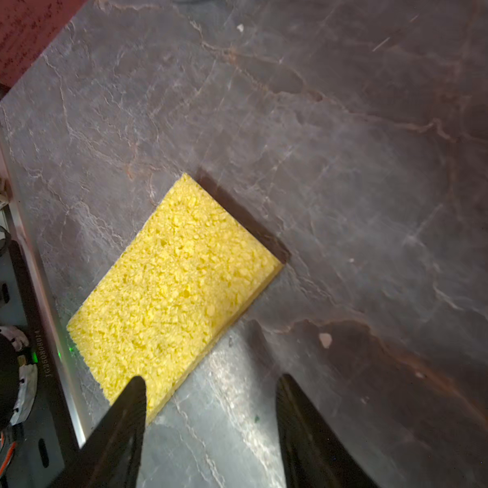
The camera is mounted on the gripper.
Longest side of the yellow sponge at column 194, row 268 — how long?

About 119mm.

